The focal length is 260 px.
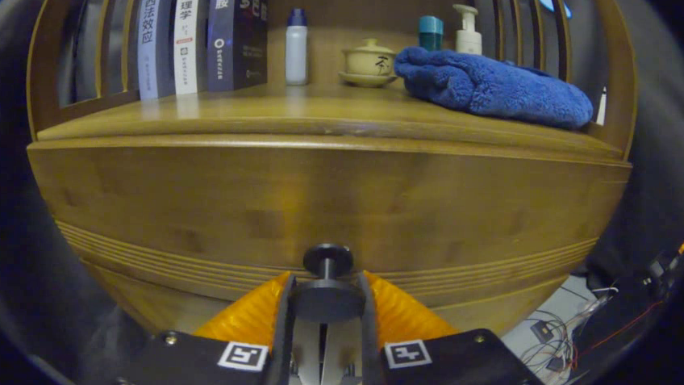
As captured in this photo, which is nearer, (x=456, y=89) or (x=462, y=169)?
(x=462, y=169)

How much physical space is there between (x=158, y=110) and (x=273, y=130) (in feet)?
0.37

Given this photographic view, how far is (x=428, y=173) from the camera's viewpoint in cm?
11.9

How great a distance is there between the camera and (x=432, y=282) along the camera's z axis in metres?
0.16

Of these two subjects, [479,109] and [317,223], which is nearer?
[317,223]

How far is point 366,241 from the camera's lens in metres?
0.14

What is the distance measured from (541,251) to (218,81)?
38.8 cm

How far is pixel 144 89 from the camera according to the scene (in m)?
0.25

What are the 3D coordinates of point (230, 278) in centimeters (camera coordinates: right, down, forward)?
(-6.8, 6.2, 14.6)

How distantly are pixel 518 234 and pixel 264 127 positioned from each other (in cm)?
16.9

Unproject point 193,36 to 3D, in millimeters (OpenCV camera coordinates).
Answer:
(-185, -222, 236)

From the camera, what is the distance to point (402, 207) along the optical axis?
0.412 feet

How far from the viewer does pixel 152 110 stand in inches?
5.92

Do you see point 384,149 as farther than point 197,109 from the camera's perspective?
No

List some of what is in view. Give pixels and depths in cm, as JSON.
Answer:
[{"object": "white bottle", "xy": [296, 48], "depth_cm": 30.6}, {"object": "folded blue towel", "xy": [493, 88], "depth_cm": 14.8}, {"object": "pump bottle", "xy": [468, 30], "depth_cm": 30.4}, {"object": "teal-capped jar", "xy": [430, 32], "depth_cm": 30.3}, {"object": "countertop", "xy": [259, 115], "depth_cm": 11.8}, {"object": "lidded ceramic cup", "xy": [369, 62], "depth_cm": 30.9}]

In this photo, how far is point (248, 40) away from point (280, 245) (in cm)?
33.1

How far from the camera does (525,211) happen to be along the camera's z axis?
0.448 ft

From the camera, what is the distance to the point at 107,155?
10.5 centimetres
